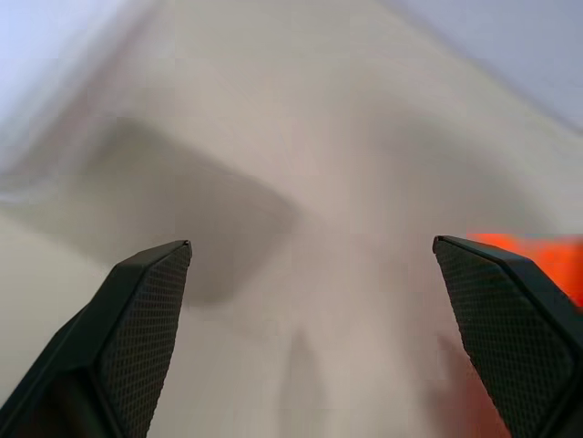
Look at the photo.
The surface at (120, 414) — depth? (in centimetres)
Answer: ~6.1 centimetres.
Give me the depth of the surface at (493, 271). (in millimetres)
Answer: ~74 millimetres.
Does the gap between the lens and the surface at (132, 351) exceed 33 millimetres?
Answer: Yes.
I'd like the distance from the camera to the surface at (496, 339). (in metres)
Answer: ~0.073 metres.
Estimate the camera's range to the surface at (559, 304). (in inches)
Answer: ~2.5 inches.
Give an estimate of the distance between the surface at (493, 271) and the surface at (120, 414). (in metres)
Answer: ~0.076 metres.
